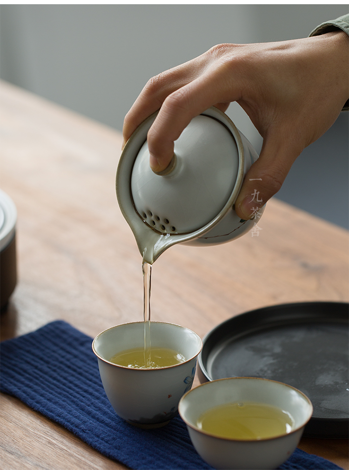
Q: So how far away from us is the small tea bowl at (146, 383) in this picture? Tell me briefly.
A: Somewhere near 48.4 cm.
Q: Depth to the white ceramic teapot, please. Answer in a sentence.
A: That's 48.2 cm.
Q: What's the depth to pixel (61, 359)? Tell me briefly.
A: 59.1 cm, roughly.
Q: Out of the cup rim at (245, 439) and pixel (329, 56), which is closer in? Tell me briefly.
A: The cup rim at (245, 439), it seems.
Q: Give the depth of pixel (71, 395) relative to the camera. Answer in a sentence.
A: It's about 54.4 cm away.
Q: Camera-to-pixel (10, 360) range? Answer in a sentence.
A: I'd estimate 58.8 cm.
